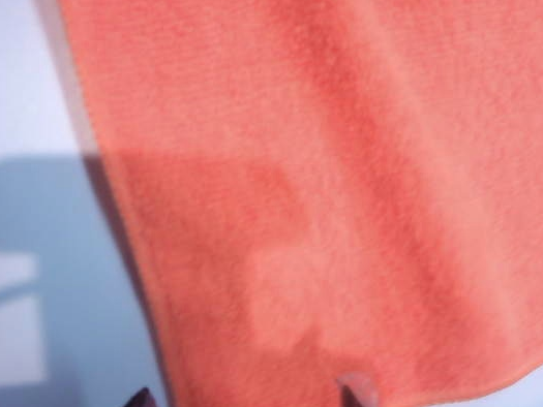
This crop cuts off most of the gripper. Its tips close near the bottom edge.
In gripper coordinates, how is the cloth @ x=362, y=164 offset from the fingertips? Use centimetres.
2.8 cm right, 2.2 cm up, 6.3 cm forward

